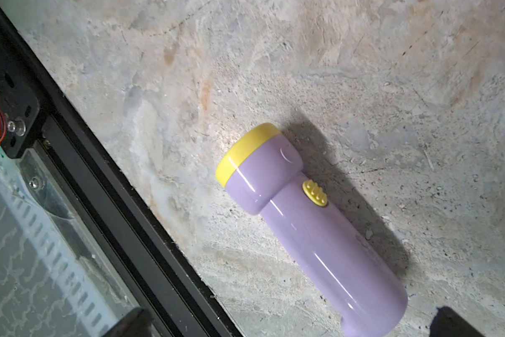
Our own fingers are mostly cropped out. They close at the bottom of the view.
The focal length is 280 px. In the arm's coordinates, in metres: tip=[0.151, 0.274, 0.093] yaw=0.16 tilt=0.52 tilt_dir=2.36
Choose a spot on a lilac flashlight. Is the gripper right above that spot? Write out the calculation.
Lilac flashlight: pixel (314, 229)
Where the gripper would land: (319, 264)
Offset right in the image ~ -0.002 m
Offset up in the image ~ 0.018 m
Image right, in the arm's axes = (cos(yaw), sin(yaw)) = (cos(0.16), sin(0.16)) = (0.987, 0.159)
Image up, in the arm's axes = (-sin(yaw), cos(yaw)) = (-0.159, 0.987)
Move = offset right * image right + offset up * image up = -0.002 * (0.987, 0.159) + 0.018 * (-0.159, 0.987) = (-0.005, 0.017) m
Goal = tip + move = (0.151, 0.274) + (-0.005, 0.017) = (0.146, 0.291) m
Length of the move = sqrt((-0.005)**2 + 0.017**2) = 0.018 m
Lined up (within 0.02 m)? 0.018 < 0.02, so yes
